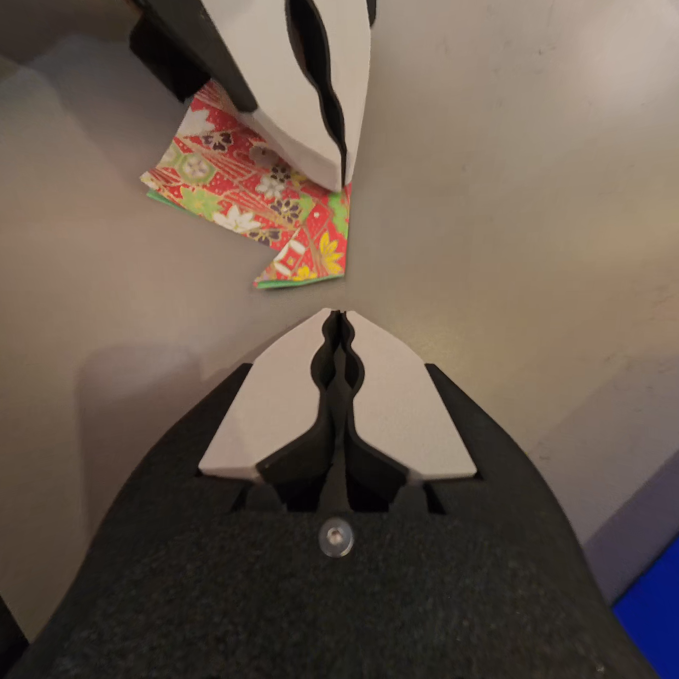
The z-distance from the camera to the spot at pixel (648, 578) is 14 cm.
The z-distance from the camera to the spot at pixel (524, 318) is 16 cm.
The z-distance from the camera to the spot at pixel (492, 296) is 16 cm.
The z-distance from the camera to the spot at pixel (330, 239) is 15 cm.
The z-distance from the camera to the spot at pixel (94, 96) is 14 cm.
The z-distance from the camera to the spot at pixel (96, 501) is 12 cm.
